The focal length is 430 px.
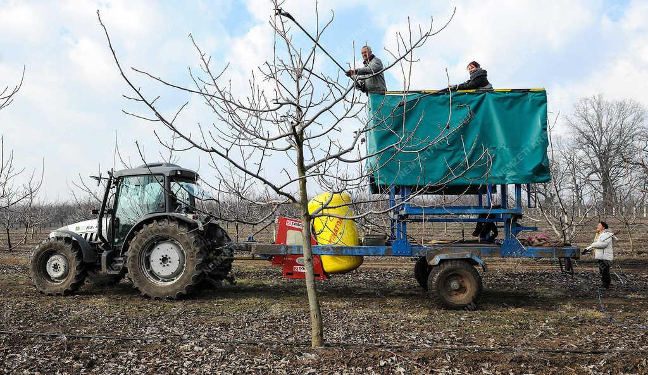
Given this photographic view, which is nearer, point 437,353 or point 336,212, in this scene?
point 437,353

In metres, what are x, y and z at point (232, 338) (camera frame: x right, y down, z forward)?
(-1.14, 1.87, 5.39)

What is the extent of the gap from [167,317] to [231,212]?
8.41 ft

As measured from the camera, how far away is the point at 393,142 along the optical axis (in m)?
6.66

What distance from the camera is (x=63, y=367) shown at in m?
4.40

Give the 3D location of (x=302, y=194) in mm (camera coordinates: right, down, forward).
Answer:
(-206, 67, 4203)

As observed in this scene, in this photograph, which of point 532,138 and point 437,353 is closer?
point 437,353

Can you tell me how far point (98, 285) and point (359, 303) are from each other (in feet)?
18.0

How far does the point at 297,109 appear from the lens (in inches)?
155

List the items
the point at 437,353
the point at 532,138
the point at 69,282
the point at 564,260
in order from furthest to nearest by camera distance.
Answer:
the point at 564,260 → the point at 69,282 → the point at 532,138 → the point at 437,353

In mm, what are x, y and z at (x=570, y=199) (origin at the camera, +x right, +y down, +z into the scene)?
(9007, 439, 15844)

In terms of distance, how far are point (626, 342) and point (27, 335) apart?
23.8 feet

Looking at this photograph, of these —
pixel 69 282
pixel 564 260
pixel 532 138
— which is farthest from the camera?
pixel 564 260

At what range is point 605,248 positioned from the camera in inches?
351

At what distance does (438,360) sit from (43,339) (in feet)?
15.2

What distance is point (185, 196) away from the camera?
7.95m

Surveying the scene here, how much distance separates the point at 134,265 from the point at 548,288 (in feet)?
26.2

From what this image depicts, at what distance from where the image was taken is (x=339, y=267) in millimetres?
7535

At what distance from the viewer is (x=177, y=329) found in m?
5.82

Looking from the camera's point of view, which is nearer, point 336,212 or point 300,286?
point 336,212

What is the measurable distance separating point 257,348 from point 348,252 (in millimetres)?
2558

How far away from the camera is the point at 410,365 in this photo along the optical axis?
4254mm

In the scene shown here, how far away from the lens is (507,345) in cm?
505
